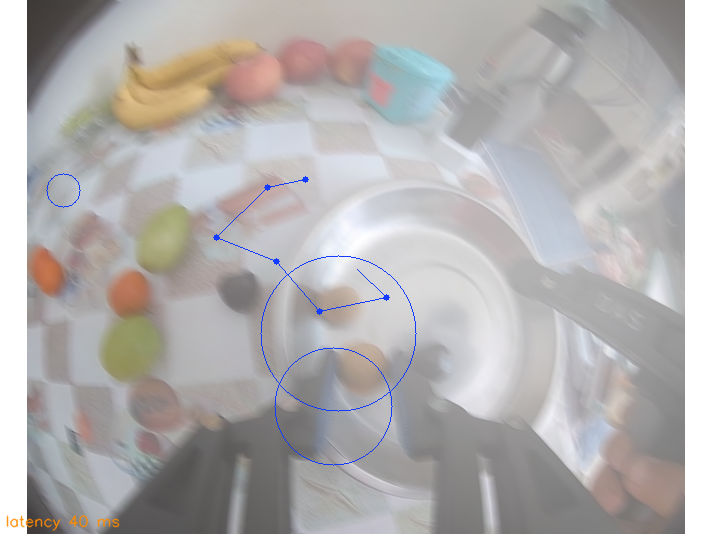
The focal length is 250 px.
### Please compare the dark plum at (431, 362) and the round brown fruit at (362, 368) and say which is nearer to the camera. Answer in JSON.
{"estimate": "round brown fruit"}

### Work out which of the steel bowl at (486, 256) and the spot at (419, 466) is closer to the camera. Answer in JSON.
{"estimate": "spot at (419, 466)"}

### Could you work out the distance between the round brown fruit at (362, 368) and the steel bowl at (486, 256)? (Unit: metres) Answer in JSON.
{"estimate_m": 0.163}

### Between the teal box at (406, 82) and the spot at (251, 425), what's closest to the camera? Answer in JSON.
{"estimate": "spot at (251, 425)"}

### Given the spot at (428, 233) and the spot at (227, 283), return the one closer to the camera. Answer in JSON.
{"estimate": "spot at (227, 283)"}

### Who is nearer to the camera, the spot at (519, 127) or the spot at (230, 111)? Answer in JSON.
{"estimate": "spot at (230, 111)"}

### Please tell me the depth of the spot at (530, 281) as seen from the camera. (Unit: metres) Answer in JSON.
{"estimate_m": 0.134}

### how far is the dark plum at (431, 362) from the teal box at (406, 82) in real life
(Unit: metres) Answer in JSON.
{"estimate_m": 0.265}

